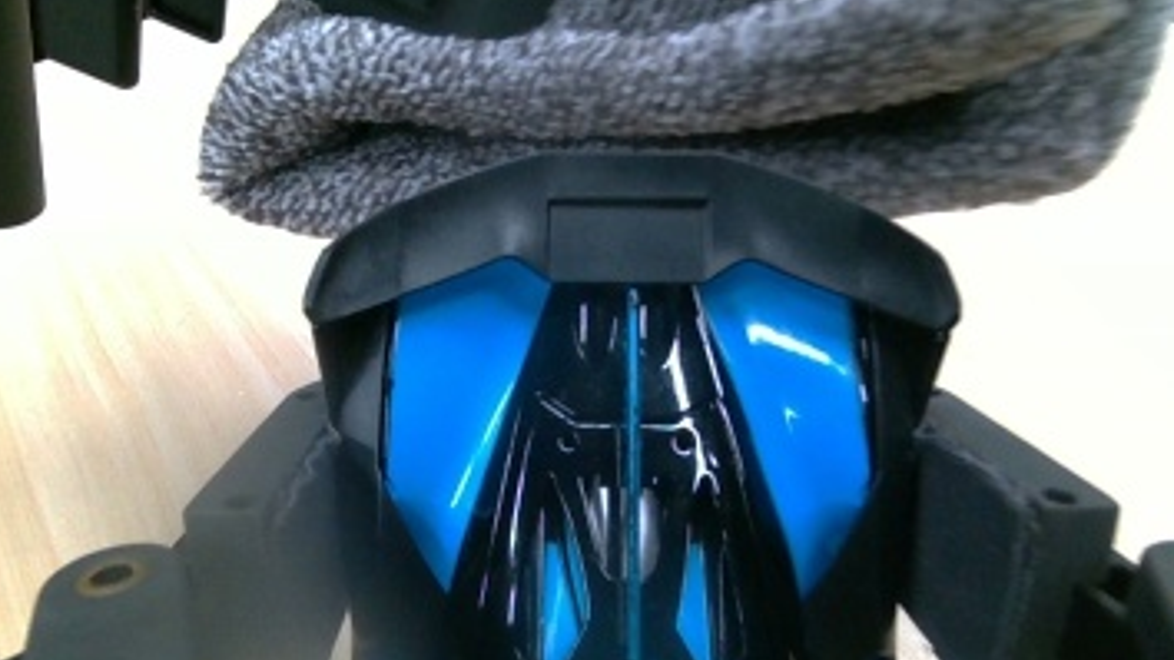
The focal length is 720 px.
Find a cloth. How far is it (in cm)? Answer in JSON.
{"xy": [704, 91], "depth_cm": 10.1}
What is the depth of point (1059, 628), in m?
0.066
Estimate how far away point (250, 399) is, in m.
0.248
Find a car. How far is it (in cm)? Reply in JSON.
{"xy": [631, 475], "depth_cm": 7.9}
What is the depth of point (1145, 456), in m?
0.203
